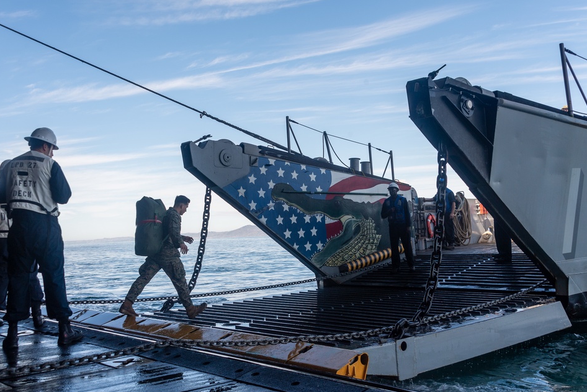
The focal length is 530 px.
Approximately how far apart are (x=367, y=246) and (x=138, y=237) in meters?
4.75

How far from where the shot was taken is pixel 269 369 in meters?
3.19

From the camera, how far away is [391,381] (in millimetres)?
4473

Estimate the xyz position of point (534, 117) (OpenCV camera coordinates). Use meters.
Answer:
(2.73, -0.89, 6.04)

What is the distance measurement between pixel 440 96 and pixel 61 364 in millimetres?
3978

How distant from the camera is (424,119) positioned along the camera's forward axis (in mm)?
5110

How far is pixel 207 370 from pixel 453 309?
350 cm

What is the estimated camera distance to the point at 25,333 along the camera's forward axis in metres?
4.90

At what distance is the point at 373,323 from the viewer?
5.50 metres

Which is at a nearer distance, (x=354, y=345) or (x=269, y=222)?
(x=354, y=345)

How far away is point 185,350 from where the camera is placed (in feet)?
12.6

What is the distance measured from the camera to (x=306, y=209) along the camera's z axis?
873 centimetres

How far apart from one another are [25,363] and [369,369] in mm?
2481

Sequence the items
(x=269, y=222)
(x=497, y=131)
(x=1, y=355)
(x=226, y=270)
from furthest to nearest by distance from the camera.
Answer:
(x=226, y=270) > (x=269, y=222) > (x=497, y=131) > (x=1, y=355)

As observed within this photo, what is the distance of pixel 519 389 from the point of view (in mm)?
4430

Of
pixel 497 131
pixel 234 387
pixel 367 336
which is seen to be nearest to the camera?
pixel 234 387

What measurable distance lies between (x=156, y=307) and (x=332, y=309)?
523 centimetres

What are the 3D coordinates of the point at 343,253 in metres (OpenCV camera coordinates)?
(0.85, 0.97, 9.06)

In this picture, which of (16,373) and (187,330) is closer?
(16,373)

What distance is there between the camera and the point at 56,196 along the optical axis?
4.18 m

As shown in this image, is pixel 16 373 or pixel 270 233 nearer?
pixel 16 373

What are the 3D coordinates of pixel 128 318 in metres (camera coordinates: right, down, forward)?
(-1.64, 1.21, 5.26)

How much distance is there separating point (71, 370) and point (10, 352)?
0.96 m
